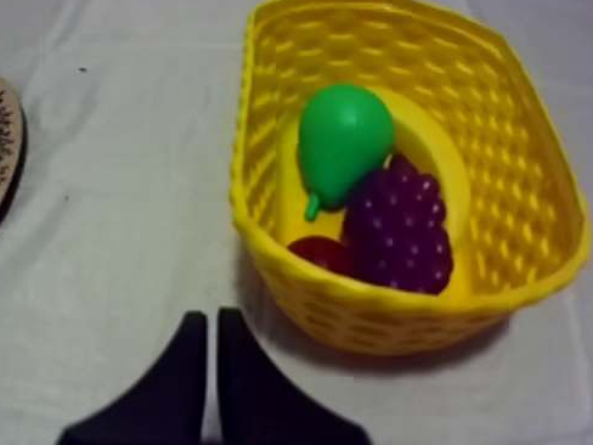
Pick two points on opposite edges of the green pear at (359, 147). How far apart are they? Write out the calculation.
Physical span ≈ 6.2 cm
Edge pixels: (298, 155), (393, 143)
Span in pixels = √((393 - 298)² + (155 - 143)²) = 96 px
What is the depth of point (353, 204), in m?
0.27
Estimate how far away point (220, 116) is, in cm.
36.6
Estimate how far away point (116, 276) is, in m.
0.29
